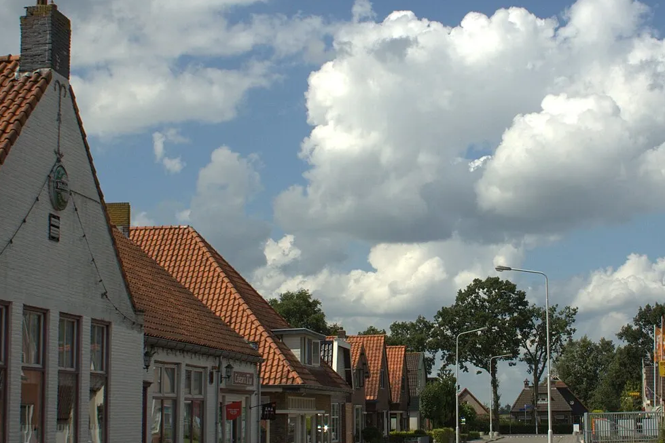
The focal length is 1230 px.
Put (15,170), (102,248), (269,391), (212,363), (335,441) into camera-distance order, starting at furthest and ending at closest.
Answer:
1. (335,441)
2. (269,391)
3. (212,363)
4. (102,248)
5. (15,170)

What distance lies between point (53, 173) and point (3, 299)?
3014 mm

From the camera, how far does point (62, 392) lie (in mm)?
24488

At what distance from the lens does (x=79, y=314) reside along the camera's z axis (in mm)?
25060

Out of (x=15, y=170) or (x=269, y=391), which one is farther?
(x=269, y=391)

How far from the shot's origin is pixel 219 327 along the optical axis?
124ft

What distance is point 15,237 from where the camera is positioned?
22.2 meters

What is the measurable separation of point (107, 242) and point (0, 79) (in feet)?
14.5

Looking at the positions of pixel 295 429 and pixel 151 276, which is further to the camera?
pixel 295 429

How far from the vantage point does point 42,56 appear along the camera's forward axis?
24046 mm

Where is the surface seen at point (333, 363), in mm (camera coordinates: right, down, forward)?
(89, 6467, 56865)

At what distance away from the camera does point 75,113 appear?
25231 millimetres

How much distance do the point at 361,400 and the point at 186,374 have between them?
3450 cm

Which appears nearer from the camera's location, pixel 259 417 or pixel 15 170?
pixel 15 170

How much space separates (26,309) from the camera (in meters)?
22.9

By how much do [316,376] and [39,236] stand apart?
25.0 m

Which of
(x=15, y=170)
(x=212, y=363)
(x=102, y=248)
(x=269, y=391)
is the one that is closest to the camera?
(x=15, y=170)

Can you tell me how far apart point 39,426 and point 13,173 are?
4.79 m

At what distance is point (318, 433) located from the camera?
48.5m

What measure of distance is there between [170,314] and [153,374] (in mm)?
3301

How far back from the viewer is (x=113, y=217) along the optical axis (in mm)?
40002

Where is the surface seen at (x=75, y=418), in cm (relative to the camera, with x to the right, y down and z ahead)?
(-505, 386, 2490)

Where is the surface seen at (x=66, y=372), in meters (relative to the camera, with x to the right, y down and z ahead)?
(-5.18, 2.94, 24.66)
